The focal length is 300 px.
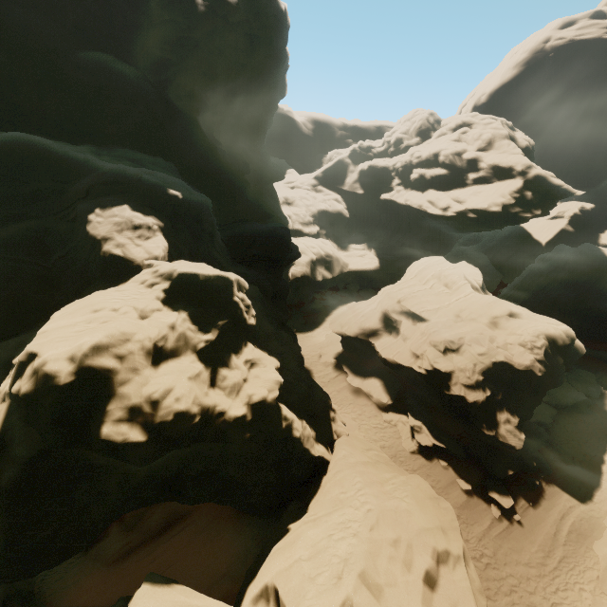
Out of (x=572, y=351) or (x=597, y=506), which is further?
(x=572, y=351)

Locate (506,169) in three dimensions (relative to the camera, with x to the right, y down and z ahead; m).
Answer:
(24.11, -15.90, 35.97)

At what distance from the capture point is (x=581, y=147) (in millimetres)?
64562

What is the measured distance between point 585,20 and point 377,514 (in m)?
106

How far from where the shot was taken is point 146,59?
25.6 metres

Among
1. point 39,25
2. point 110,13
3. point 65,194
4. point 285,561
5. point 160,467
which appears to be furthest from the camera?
point 110,13

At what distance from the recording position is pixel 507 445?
17047 mm

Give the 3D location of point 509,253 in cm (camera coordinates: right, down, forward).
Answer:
(3753, -906, 5522)

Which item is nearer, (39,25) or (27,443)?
(27,443)

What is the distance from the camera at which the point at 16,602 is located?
460 inches

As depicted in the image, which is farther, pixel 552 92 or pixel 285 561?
pixel 552 92

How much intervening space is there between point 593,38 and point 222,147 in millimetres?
84301

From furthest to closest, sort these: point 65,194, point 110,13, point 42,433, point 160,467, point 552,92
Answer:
point 552,92 > point 110,13 > point 65,194 > point 160,467 > point 42,433

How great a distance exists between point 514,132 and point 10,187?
5746 cm

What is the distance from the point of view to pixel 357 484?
11.1 meters

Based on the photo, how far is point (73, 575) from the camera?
15.5 metres

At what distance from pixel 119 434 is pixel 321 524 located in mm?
6580

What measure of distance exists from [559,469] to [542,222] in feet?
181

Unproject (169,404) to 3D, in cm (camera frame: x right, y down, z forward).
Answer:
(-386, 290, 873)

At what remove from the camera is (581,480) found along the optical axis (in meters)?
17.0

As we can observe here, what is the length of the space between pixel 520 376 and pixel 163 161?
2941 cm

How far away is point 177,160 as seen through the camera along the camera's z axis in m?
26.3

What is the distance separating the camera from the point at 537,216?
3369 centimetres
